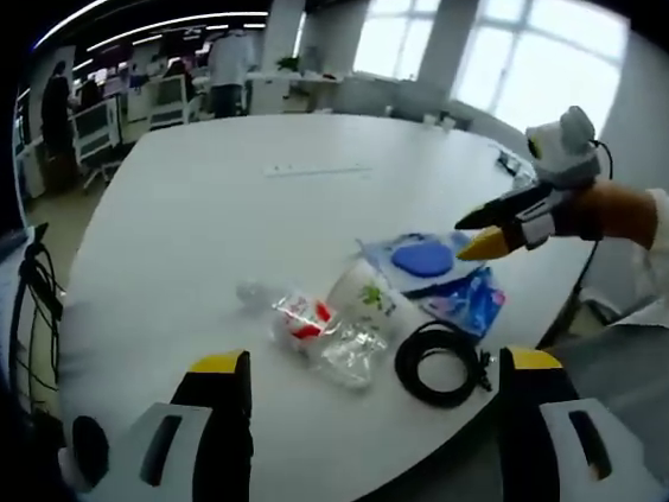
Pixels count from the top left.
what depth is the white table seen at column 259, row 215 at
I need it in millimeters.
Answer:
approx. 435mm
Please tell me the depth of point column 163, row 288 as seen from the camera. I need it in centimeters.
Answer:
approx. 29.0cm
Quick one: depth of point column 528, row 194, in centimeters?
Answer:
approx. 22.1cm
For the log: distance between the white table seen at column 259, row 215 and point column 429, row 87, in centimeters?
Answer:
approx. 255.7cm
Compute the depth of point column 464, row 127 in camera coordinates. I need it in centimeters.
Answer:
approx. 226.2cm
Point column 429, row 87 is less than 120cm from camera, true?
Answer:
no
